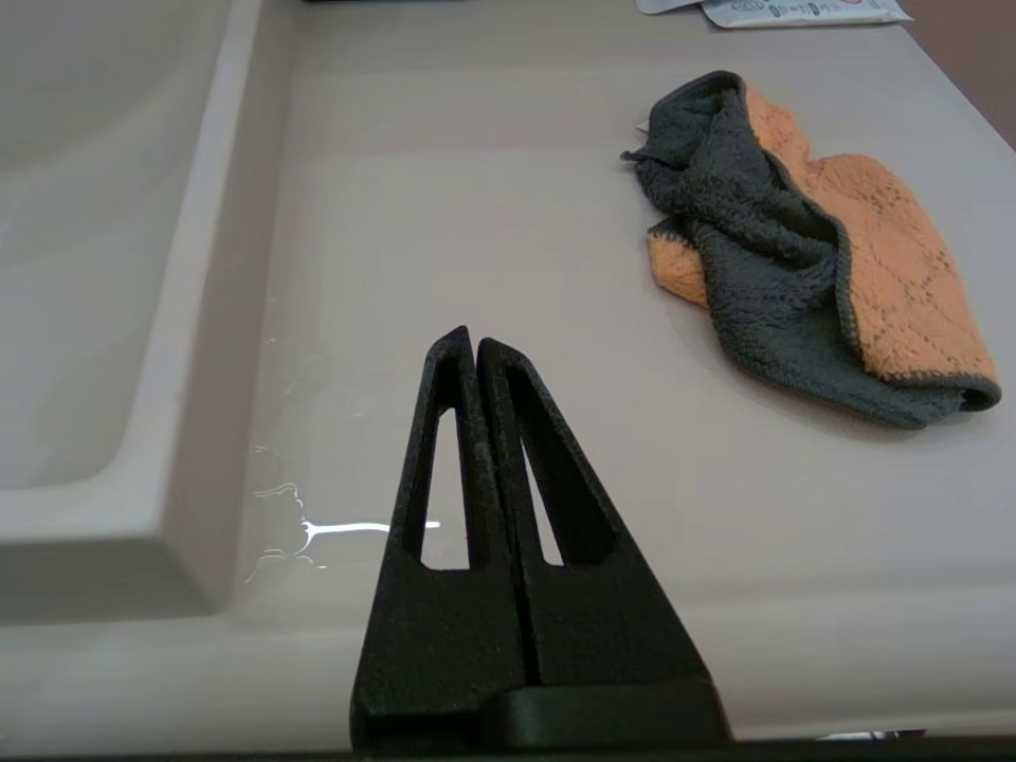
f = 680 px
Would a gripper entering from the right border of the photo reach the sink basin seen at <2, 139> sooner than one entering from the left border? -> No.
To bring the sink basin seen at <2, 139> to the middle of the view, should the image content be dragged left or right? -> Right.
